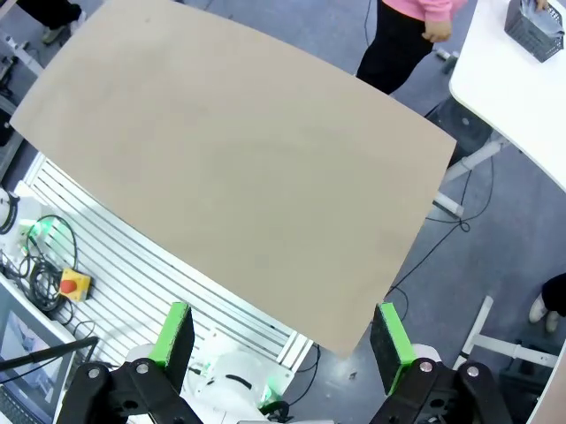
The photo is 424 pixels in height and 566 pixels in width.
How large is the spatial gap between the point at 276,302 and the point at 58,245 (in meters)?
0.686

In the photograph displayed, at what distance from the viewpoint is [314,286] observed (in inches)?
26.11

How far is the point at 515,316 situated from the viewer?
1507 mm

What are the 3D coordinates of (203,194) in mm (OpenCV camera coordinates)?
(-177, -52, 690)

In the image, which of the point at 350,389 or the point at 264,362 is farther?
the point at 350,389

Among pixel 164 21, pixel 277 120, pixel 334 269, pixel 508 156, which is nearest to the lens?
pixel 334 269

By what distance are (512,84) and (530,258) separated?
131.1 centimetres

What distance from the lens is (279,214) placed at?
0.687 metres

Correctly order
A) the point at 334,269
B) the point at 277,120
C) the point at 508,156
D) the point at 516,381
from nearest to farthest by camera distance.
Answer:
the point at 334,269
the point at 277,120
the point at 516,381
the point at 508,156

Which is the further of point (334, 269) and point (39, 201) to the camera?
point (39, 201)

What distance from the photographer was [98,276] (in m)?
0.790

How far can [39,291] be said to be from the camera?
75.1 centimetres

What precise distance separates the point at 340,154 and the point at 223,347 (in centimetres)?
55.4

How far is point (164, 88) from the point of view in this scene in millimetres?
734

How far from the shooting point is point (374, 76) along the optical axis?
1.207 m

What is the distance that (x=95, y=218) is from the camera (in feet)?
2.675

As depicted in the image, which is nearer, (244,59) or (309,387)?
(244,59)

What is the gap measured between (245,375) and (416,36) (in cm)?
111.3

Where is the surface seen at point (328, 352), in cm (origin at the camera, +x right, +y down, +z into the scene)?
(22.2, 67.6, 150.5)

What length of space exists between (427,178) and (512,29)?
0.747 m

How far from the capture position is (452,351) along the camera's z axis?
4.850 ft

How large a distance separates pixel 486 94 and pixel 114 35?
3.720 feet

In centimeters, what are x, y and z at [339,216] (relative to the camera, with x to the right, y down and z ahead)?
(11.9, -0.4, 68.8)
